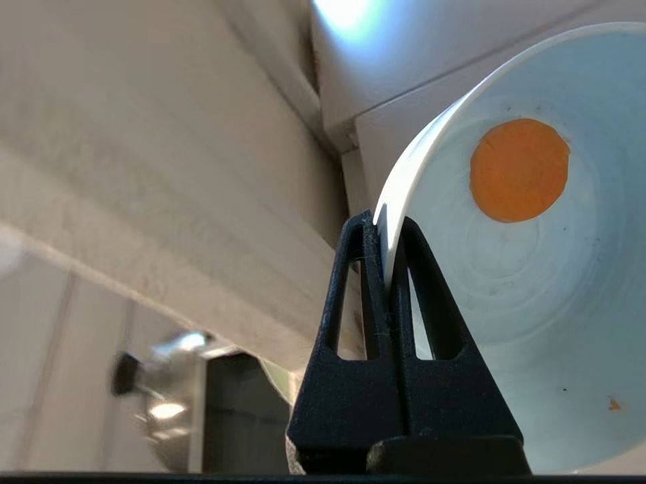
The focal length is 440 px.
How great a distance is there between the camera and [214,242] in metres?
0.215

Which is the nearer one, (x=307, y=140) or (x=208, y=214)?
(x=208, y=214)

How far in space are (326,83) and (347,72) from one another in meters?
0.029

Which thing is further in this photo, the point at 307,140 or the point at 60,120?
the point at 307,140

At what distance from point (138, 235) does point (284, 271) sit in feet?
0.324

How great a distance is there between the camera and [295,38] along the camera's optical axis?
1.910ft

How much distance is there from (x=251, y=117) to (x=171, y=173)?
18.7 cm

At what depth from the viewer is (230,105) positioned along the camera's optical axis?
34.4 cm

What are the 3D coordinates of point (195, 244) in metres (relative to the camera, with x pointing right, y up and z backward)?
(-0.059, -0.001, -0.205)

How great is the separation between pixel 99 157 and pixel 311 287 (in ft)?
0.491

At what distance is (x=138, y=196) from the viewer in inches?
7.07

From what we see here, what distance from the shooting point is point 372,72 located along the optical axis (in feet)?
1.662

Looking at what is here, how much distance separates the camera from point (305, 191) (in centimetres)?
41.4

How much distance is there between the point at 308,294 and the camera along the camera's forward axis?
0.904ft

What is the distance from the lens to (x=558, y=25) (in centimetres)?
39.7

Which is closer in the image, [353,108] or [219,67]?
[219,67]

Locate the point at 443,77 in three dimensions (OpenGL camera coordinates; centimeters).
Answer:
(12.1, 16.5, -43.8)

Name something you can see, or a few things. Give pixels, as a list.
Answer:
- dish (584, 269)
